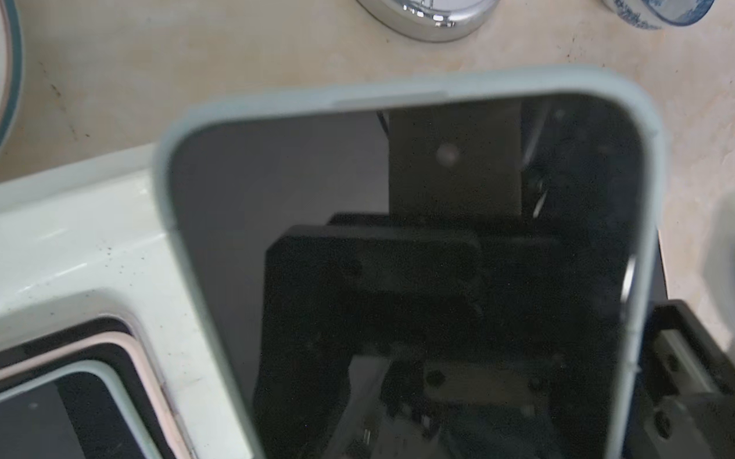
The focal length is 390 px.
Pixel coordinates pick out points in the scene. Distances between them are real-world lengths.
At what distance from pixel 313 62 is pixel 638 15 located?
25.4cm

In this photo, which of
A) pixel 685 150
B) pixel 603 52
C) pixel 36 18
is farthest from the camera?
pixel 685 150

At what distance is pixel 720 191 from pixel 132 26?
533mm

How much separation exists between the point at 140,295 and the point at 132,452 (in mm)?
76

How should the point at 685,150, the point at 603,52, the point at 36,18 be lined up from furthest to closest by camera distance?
the point at 685,150 > the point at 603,52 > the point at 36,18

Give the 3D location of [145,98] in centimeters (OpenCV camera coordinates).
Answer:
(-12.0, -6.7, 24.0)

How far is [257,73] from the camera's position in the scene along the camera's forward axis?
0.833 ft

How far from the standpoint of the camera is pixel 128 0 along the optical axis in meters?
0.237

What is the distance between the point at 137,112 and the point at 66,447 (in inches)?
6.34

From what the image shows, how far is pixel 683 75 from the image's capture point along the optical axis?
0.357 meters

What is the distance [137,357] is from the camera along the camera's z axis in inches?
8.69

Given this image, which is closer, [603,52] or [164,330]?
[164,330]

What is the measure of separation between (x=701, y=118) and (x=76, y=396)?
1.784ft

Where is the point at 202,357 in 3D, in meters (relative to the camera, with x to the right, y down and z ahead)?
(-0.096, 0.072, 0.248)

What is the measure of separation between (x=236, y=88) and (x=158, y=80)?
3.9 cm

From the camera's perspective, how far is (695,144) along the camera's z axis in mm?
363

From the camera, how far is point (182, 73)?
244 mm

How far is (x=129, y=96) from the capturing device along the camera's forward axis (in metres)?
0.238

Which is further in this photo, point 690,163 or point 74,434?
point 690,163

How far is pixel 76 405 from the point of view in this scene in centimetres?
20.6

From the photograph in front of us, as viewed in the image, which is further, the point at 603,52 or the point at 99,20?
the point at 603,52

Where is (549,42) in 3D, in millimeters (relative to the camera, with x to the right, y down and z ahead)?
(154, -146, 312)

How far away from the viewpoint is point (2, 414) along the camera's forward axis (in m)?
0.199
